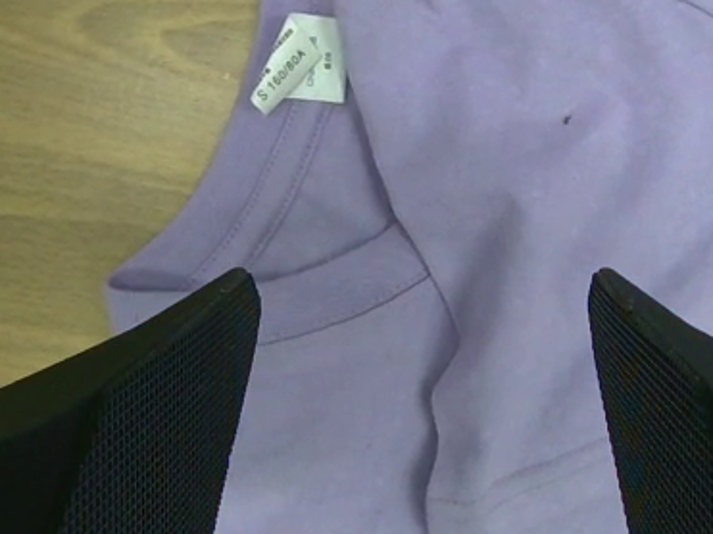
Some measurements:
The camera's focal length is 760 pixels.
**Robot, is the lavender t-shirt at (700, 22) under 270 millimeters from your finger tips?**
yes

